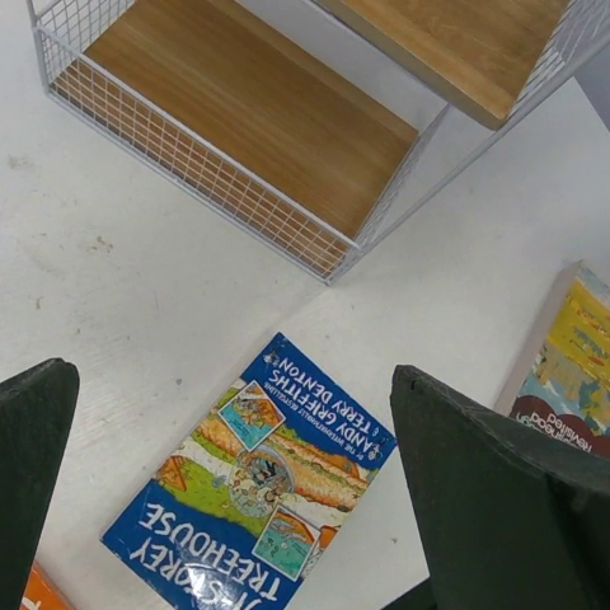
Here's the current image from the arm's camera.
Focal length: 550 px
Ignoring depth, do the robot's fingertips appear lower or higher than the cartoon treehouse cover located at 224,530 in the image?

Higher

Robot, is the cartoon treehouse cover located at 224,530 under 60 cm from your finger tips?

Yep

